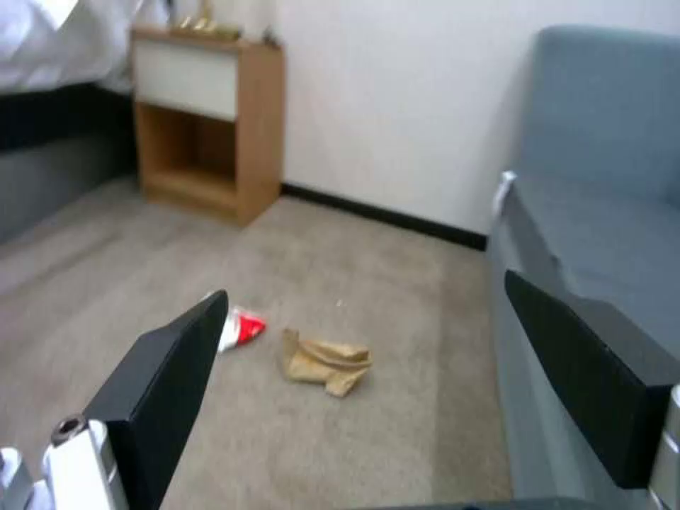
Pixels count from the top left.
What depth would a depth sensor at the camera report for the paper bag near x=326, y=363? No need to be exact.
Answer:
~28 inches
Distance of pixel x=515, y=210 from the lens? No need to be exact.
Answer:
~29 inches
Which is nearer in depth, pixel x=657, y=51 or pixel x=513, y=350?
Answer:
pixel x=513, y=350
Estimate how far from the lens pixel x=316, y=154 is. No need to be exact.
Answer:
~54 inches
Tell me how far into the scene pixel x=246, y=210 sits, measured from the camera. No need to be exact.
Answer:
~46 inches
Please report the distance between the lens and pixel x=21, y=78. No need to be exact.
Answer:
~33 inches
